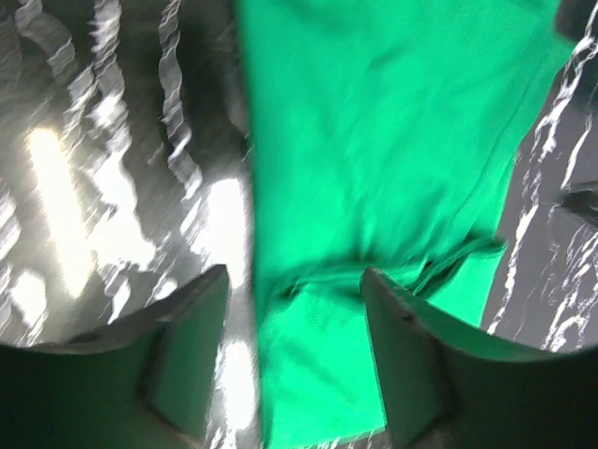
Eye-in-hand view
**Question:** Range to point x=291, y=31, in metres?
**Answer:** 0.181 m

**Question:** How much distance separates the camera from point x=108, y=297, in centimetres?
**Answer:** 20.7 cm

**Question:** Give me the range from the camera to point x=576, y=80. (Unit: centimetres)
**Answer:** 26.9 cm

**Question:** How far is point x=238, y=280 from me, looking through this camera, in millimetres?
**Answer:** 234 mm

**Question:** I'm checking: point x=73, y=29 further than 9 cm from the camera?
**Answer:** yes

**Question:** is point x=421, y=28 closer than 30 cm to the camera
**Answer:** yes

